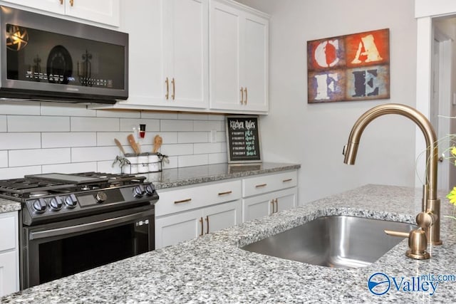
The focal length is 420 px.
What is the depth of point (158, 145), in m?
3.156
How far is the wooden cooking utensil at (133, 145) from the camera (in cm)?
299.8
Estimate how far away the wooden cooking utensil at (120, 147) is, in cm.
292.2
